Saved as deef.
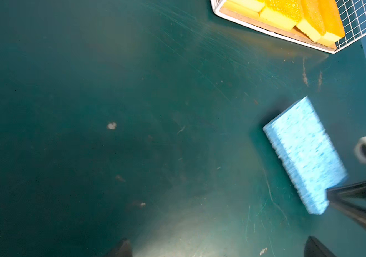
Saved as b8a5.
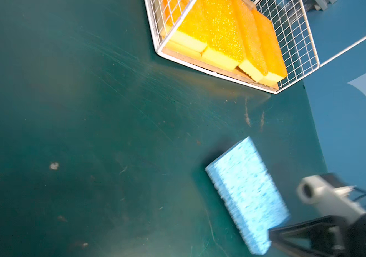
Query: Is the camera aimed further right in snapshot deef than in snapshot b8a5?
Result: no
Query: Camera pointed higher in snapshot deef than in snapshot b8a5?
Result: no
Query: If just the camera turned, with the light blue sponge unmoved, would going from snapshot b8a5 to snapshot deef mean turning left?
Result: yes
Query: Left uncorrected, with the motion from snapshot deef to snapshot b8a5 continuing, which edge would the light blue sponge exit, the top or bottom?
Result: bottom
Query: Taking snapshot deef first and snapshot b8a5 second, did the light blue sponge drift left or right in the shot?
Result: left
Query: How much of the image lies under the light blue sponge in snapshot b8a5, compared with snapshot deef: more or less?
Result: less
